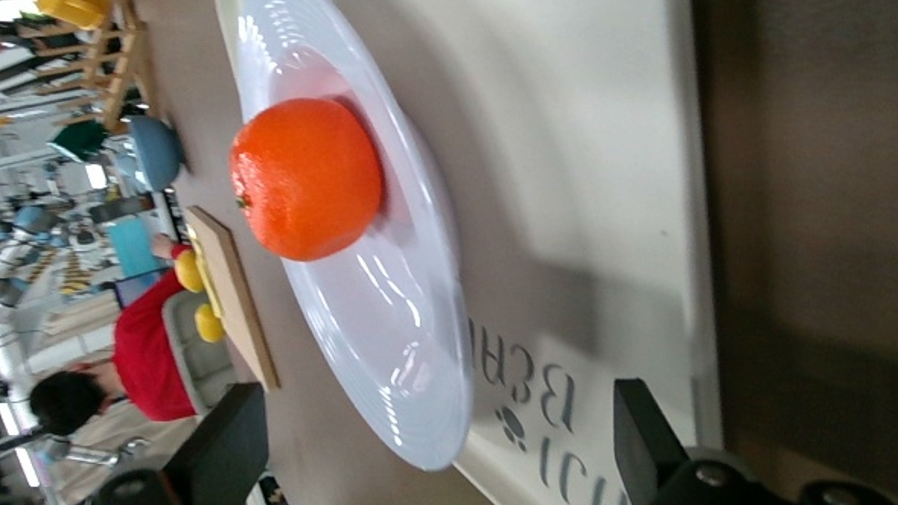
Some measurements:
The along-axis distance from the fingertips to the orange at (305, 171) works out to 0.074m.
The Euclidean distance from the gripper fingertips to the plate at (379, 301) is 0.133m.
Relative to the end effector, the orange at (305, 171) falls on the left.
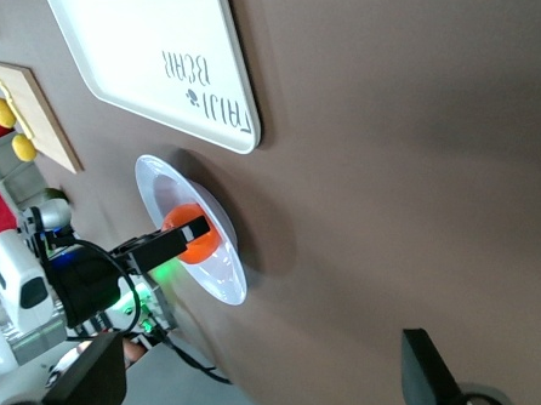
The along-axis distance from the fingertips to the orange at (204, 245) works out to 0.391m.
Relative to the end effector, the orange at (204, 245) falls on the left.
